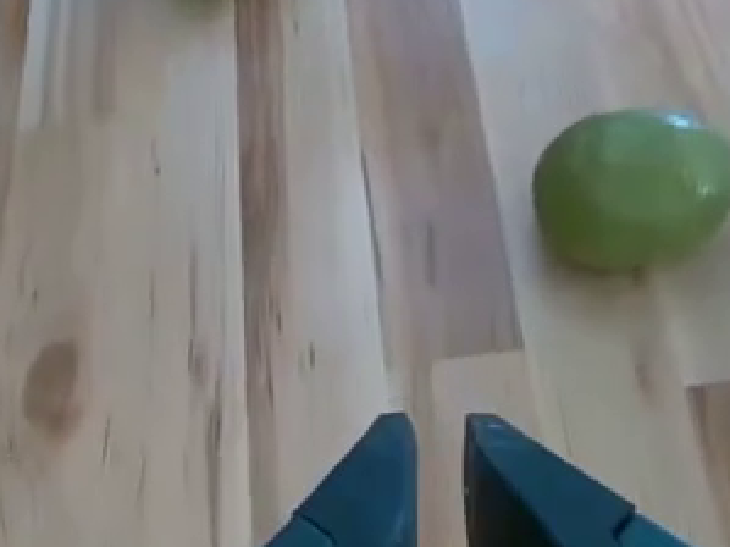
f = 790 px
(1) the spot at pixel (430,470) further than 0.09m from cam
Format: JSON
Solution: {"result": true}
(2) Checking: how far is the spot at pixel (499,135) from my camera right now? Answer in m. Roughly is fine. Format: JSON
Solution: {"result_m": 0.28}
(3) I'd like the distance from the camera to the spot at pixel (352,360). Answer in m. Roughly is fine. Format: JSON
Solution: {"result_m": 0.25}
(4) Identify whichever of the spot at pixel (211,423) and the spot at pixel (301,54) lies farther from the camera. Format: JSON
Solution: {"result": "spot at pixel (301,54)"}
(5) how far away is the spot at pixel (526,269) from the camera in this shot
Answer in m. Roughly is fine. Format: JSON
Solution: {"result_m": 0.26}
(6) Tell me how far it is between the spot at pixel (499,135) and the spot at pixel (526,269). Answer in m. Roughly is fine. Format: JSON
Solution: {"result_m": 0.05}
